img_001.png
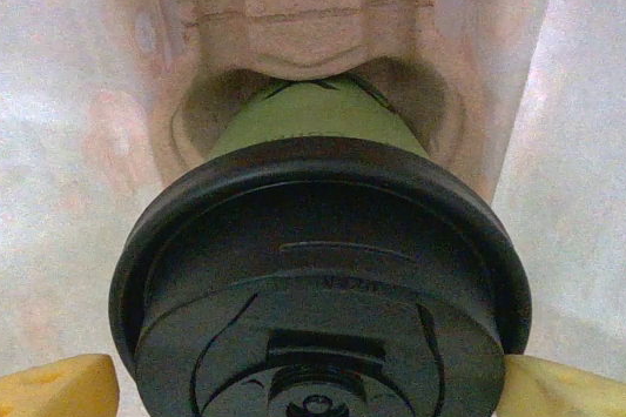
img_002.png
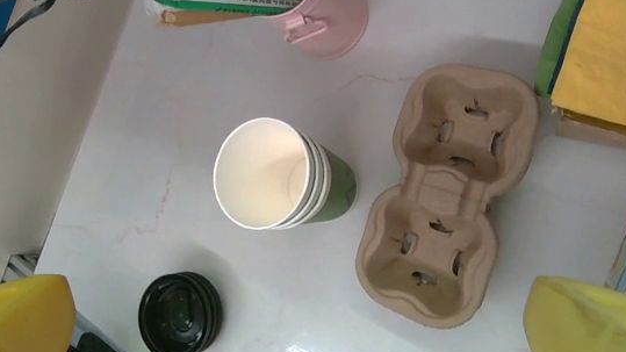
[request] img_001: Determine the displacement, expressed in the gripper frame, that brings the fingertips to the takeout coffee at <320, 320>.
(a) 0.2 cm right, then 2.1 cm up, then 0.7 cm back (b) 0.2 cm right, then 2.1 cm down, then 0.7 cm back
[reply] a
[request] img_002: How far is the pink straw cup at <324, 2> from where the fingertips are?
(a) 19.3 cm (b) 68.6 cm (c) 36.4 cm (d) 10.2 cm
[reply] c
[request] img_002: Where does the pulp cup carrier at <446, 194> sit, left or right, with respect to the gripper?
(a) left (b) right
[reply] b
